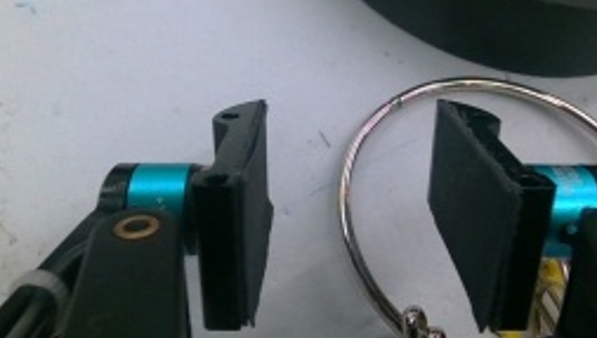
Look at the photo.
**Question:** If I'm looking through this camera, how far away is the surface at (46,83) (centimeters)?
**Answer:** 13.9 centimeters

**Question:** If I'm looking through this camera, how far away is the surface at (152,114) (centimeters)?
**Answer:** 13.8 centimeters

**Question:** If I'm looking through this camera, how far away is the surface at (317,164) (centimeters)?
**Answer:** 13.7 centimeters

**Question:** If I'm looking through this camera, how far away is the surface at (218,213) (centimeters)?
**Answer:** 7.4 centimeters

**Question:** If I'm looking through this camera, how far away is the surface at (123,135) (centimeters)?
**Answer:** 13.4 centimeters

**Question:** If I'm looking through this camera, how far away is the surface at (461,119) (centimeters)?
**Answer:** 9.5 centimeters

